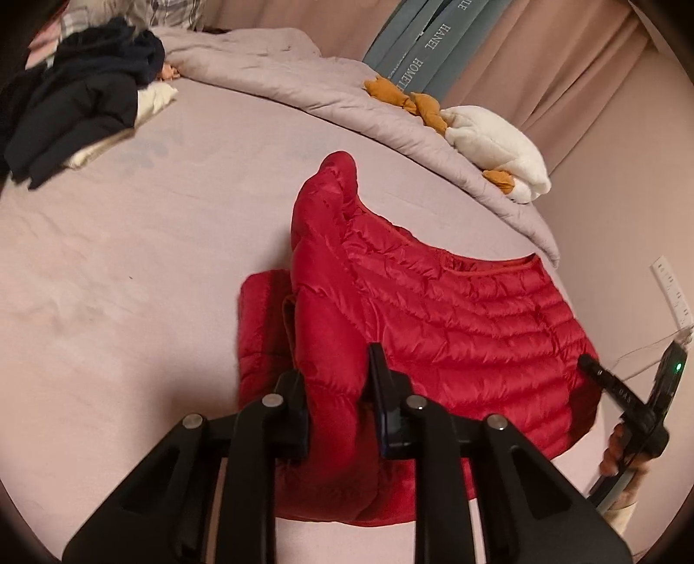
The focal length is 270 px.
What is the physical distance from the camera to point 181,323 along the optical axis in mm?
187

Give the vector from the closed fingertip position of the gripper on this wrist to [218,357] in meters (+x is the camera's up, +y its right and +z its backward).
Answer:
(-0.023, -0.102, -0.057)

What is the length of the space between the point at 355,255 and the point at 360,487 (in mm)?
175

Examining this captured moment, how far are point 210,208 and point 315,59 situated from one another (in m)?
0.998

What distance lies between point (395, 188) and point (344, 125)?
237mm

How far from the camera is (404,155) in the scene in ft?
2.064

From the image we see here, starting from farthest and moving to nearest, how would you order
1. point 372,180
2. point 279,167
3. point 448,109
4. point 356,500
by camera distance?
point 448,109 > point 372,180 > point 279,167 > point 356,500

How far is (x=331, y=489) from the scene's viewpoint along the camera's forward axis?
3.05 inches

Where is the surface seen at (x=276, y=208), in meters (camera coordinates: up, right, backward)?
(0.094, -0.089, -0.314)

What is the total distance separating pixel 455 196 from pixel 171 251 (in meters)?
0.643

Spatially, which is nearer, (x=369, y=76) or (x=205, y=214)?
(x=205, y=214)

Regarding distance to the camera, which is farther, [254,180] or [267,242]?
[254,180]

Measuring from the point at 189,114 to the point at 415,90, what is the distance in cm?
114.8

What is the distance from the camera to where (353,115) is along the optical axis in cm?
55.6

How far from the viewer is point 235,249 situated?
253 millimetres

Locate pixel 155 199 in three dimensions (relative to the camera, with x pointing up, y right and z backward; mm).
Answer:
(98, -220, -237)

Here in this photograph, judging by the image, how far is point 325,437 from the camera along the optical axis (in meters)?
0.081

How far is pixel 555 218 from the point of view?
3.860 ft

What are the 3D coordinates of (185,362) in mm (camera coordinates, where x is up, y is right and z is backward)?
(-60, -125, -172)

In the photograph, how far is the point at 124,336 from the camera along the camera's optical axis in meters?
0.154

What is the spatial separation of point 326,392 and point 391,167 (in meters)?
0.553

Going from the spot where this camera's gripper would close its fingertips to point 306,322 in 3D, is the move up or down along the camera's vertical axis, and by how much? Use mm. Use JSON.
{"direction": "up", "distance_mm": 19}

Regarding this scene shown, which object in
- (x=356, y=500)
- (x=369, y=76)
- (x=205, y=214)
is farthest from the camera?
(x=369, y=76)

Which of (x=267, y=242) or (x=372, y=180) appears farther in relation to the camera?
(x=372, y=180)

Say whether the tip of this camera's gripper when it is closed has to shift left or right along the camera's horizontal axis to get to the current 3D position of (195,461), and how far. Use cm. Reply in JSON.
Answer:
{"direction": "left", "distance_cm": 3.9}

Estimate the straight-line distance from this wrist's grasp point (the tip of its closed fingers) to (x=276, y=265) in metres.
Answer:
0.163

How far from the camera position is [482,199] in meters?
0.702
